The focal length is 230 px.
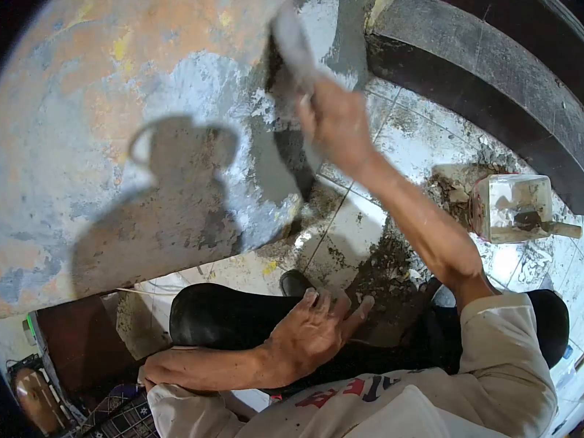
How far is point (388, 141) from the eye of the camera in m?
0.560

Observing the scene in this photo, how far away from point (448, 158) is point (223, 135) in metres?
0.576

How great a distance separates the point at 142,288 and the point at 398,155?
4.348 feet

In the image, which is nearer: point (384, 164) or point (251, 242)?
point (384, 164)

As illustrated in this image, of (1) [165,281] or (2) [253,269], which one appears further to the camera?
(1) [165,281]

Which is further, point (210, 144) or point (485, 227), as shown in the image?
point (485, 227)

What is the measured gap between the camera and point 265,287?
70.5 centimetres

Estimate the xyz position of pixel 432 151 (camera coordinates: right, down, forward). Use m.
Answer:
(0.382, -0.190, 0.514)

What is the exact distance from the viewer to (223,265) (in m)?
0.768

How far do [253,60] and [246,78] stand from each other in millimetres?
23

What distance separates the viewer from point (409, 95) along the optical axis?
1.730ft

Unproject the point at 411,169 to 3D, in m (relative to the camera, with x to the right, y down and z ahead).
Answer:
(0.322, -0.137, 0.539)

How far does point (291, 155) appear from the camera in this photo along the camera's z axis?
45.2 cm

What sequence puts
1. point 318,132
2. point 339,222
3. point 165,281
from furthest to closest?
point 165,281
point 339,222
point 318,132

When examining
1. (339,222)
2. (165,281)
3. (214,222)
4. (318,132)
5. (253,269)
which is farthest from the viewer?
(165,281)

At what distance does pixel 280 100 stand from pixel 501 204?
2.098ft

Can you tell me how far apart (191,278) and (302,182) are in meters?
0.596

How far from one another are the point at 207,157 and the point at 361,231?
1.531 feet

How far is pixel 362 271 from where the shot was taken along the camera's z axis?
1.975 feet

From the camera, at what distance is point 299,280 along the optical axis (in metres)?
0.645

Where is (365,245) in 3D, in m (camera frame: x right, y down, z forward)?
(0.199, 0.071, 0.589)

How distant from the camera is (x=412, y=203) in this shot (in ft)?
0.837

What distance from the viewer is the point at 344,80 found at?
45.4 centimetres
